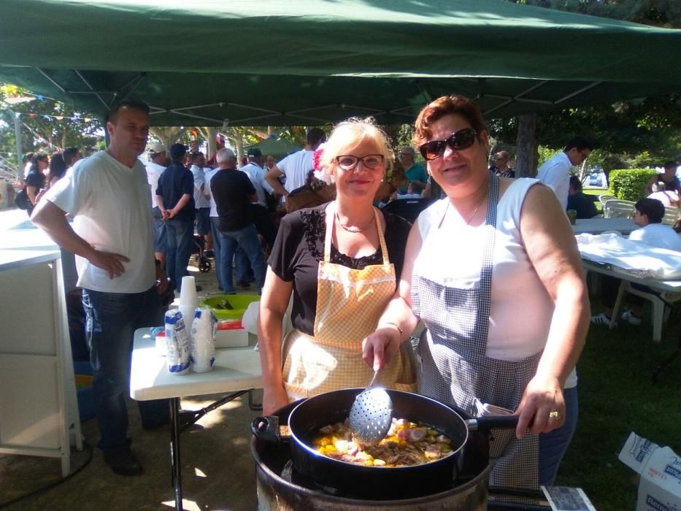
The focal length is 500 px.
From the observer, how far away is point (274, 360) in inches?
66.9

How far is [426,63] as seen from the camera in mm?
2143

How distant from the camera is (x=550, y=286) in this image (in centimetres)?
129

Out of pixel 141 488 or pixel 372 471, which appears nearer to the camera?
pixel 372 471

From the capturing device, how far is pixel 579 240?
4.88 metres

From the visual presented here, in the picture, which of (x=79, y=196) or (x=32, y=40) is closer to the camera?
(x=32, y=40)

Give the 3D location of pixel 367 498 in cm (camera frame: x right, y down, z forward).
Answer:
(5, 46, 96)

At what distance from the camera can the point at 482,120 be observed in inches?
58.4

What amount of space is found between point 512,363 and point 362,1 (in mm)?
1977

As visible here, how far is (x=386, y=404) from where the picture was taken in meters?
1.17

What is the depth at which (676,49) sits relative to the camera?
2.25 meters

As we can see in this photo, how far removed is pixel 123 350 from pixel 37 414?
605 millimetres

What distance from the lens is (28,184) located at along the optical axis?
8.50m

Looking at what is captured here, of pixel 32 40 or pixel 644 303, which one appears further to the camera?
pixel 644 303

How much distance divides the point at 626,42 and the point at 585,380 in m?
2.53

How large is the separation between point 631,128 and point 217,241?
15402 mm

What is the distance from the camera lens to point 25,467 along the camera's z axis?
2.71 metres

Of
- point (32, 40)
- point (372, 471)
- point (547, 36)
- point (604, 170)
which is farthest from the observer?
point (604, 170)

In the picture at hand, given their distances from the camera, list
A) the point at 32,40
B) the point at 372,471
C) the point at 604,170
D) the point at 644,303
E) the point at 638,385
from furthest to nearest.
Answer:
1. the point at 604,170
2. the point at 644,303
3. the point at 638,385
4. the point at 32,40
5. the point at 372,471

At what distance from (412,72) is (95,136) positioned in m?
37.3

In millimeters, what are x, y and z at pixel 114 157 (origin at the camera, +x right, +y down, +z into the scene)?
(-1135, -492, 2527)

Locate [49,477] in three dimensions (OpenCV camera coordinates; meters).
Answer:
(-1.52, 1.16, 2.63)

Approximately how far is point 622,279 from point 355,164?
3521 mm
